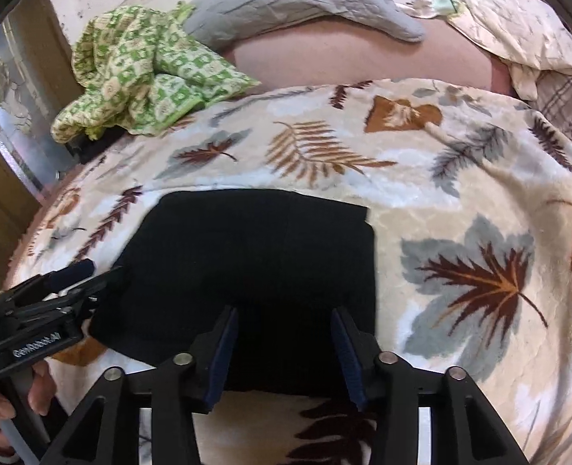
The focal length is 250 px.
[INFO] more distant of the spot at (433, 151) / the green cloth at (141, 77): green cloth at (141, 77)
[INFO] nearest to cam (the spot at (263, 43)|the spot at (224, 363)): spot at (224, 363)
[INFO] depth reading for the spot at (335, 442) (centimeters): 10.1
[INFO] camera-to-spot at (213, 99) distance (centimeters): 48.2
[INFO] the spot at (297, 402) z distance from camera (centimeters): 12.4
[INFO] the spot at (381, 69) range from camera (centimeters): 42.9
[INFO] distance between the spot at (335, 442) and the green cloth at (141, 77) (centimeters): 68.1
